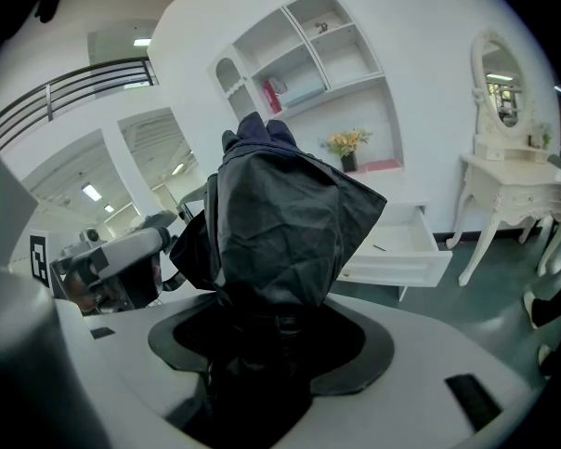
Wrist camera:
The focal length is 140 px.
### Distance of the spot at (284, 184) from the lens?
about 7.8 cm

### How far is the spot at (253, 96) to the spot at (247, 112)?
about 12.0 cm

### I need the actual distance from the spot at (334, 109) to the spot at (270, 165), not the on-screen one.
about 107.5 cm

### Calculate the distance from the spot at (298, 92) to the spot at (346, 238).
about 83.5 cm

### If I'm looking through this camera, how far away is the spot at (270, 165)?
about 7.5 cm

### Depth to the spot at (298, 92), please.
about 56.3 cm

